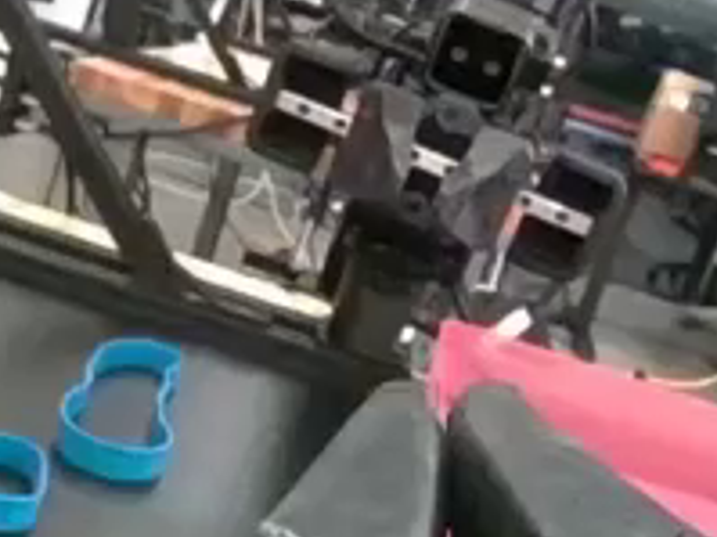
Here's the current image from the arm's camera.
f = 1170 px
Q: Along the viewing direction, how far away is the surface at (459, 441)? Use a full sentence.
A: Seen from the camera, the surface at (459, 441) lies at a depth of 93 mm.
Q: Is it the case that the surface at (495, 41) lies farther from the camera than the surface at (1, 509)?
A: Yes
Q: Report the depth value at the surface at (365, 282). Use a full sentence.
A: The picture puts the surface at (365, 282) at a depth of 757 mm.
